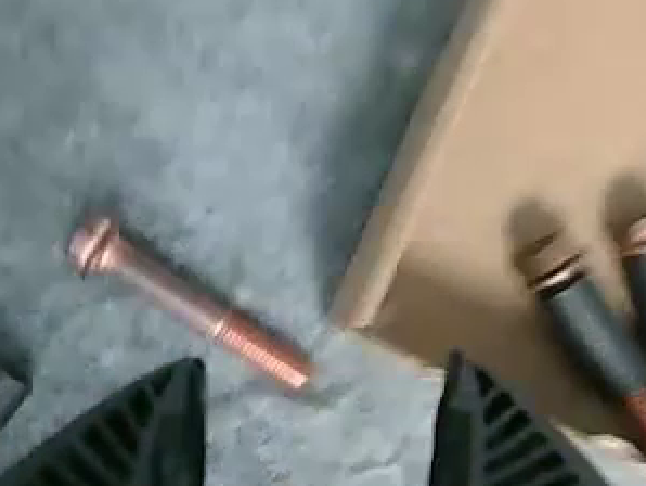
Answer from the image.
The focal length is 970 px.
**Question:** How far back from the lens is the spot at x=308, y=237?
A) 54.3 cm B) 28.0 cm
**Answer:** B

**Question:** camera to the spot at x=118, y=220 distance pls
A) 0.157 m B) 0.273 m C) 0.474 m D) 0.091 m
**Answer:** B

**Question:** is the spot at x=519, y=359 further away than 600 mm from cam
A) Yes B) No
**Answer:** B

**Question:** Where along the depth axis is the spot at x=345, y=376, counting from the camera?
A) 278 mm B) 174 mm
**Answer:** A

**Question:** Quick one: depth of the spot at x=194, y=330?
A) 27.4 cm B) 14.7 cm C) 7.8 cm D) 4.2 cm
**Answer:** A

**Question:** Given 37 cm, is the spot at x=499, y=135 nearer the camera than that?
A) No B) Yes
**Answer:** B

